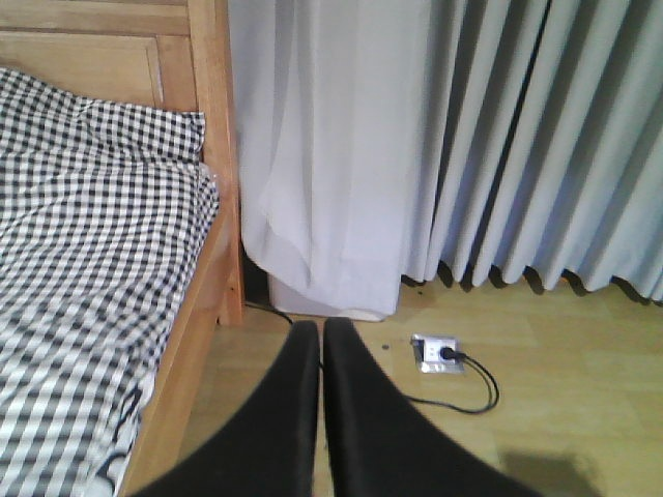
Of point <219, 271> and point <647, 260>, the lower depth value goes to point <219, 271>.
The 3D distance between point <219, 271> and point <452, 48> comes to 701 mm.
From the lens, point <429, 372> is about 1291 mm away.
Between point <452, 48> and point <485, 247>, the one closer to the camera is point <452, 48>.
